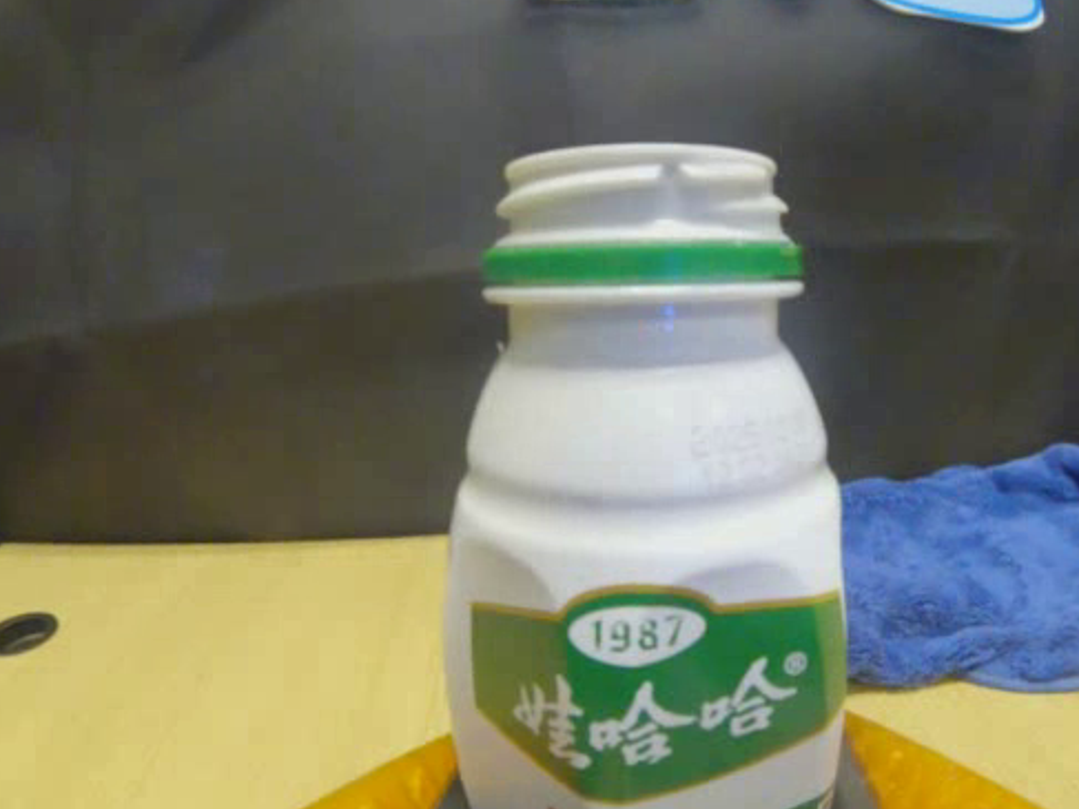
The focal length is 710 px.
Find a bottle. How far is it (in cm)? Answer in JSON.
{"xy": [648, 584], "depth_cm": 7.4}
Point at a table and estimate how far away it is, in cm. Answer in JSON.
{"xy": [149, 699], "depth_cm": 25.0}
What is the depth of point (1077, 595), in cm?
29.0
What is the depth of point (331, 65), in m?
0.341
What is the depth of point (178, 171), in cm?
34.0
